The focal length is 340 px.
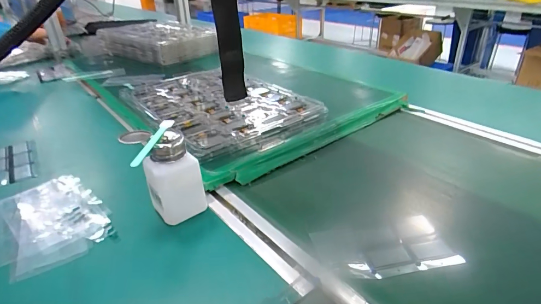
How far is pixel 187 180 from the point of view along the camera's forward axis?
382 mm

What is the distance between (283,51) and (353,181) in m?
0.843

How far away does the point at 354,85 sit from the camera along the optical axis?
0.780 meters

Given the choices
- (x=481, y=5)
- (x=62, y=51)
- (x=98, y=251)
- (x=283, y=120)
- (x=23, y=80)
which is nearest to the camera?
(x=98, y=251)

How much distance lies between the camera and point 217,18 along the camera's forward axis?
1.001ft

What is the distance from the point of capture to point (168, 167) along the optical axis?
1.206ft

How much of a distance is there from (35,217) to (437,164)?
544mm

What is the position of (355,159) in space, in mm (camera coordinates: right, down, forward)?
(130, 11, 516)

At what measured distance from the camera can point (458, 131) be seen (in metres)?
0.586

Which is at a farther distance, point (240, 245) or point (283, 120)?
point (283, 120)

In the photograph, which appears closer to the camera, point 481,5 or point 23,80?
point 23,80

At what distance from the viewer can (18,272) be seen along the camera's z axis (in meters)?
0.346

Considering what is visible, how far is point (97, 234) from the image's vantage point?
1.280 ft

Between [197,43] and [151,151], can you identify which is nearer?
[151,151]

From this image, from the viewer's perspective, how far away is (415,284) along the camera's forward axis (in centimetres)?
35.0

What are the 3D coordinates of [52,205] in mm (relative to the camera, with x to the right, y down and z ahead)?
(-283, 69, 438)

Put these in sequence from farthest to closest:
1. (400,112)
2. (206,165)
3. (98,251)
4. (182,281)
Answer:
(400,112)
(206,165)
(98,251)
(182,281)

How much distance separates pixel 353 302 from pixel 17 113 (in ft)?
2.597

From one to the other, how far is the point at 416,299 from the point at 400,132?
326 mm

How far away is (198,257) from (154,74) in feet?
2.035

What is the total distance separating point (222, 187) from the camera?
1.500ft

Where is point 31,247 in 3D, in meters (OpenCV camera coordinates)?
(-0.267, 0.107, 0.377)
